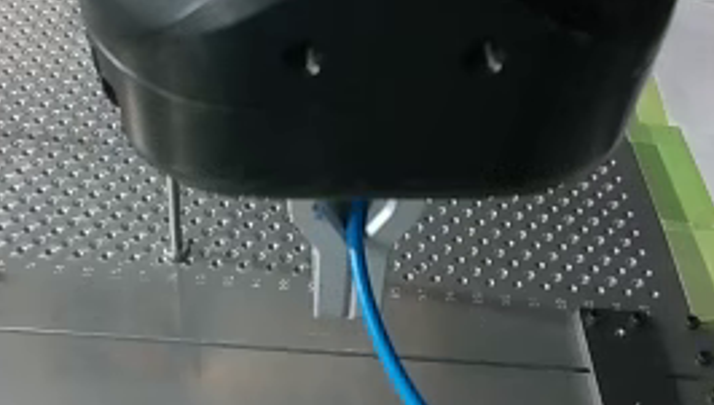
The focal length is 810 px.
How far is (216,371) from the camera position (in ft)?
1.712

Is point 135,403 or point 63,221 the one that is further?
point 63,221

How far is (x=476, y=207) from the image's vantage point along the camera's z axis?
2.164ft

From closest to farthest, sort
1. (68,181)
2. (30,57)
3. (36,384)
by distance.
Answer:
1. (36,384)
2. (68,181)
3. (30,57)

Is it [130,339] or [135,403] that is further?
[130,339]

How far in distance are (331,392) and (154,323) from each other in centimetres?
12.9

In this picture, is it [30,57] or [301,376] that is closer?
[301,376]

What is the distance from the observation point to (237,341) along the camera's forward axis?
1.771ft

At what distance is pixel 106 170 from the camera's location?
633 mm

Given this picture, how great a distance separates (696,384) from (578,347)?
0.257 ft

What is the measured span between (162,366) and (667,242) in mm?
398

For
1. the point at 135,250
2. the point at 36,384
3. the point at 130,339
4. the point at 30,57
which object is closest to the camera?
the point at 36,384

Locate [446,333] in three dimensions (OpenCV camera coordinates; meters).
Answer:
(0.062, 0.091, 0.569)

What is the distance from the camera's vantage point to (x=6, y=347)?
51.1 centimetres

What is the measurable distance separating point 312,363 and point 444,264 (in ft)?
0.446

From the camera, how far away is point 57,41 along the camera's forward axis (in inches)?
29.03

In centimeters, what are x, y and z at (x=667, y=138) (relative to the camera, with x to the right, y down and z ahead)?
(27.0, -5.6, 75.1)

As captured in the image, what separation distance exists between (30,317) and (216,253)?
0.450ft

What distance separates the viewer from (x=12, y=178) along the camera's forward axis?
2.012ft

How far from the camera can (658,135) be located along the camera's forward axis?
2.465ft

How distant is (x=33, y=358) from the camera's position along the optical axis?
0.509 meters

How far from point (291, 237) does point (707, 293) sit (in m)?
0.309

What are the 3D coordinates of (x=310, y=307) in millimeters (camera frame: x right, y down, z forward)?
(-33, 73, 568)
